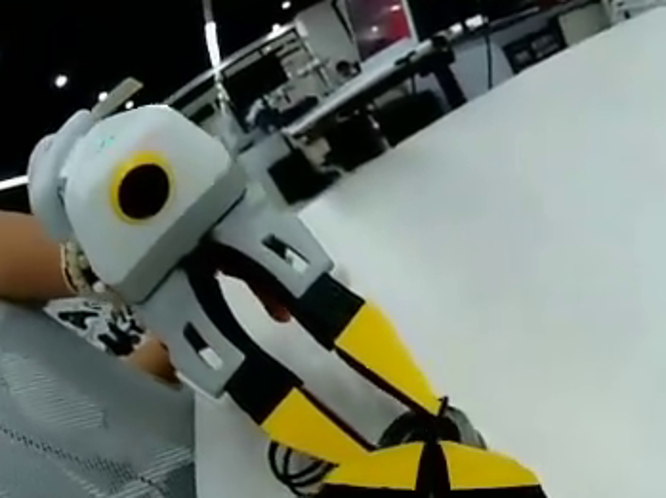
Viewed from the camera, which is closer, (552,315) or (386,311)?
(552,315)

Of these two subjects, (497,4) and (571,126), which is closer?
(571,126)

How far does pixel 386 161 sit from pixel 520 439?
1.469 feet

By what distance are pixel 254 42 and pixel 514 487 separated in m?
5.077

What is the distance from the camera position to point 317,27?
4420 mm

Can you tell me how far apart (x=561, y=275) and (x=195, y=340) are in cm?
17.6

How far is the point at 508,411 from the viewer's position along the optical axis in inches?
5.48

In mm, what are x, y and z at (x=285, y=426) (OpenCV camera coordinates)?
(-20, 63, 135)

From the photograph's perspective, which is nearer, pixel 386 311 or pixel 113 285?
pixel 113 285

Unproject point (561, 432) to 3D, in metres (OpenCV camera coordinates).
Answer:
(0.078, 0.067, 0.117)

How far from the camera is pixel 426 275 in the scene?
253 mm

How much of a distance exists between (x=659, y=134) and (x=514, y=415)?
236 millimetres

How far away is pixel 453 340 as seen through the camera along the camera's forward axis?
19.2 cm

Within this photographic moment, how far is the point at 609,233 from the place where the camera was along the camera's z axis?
17.7 cm

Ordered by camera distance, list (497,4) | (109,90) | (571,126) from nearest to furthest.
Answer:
(571,126) < (497,4) < (109,90)

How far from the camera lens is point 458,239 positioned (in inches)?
10.48

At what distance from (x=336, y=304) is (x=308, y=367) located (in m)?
0.111

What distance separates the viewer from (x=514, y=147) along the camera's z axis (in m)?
0.338

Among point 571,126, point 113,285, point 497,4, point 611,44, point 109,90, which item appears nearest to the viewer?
point 113,285

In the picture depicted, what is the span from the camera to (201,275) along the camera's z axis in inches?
7.52

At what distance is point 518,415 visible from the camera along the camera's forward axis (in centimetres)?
13.5

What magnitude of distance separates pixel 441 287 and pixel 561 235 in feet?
0.255

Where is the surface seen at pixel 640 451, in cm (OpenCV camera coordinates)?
(9.4, 6.8, 9.0)
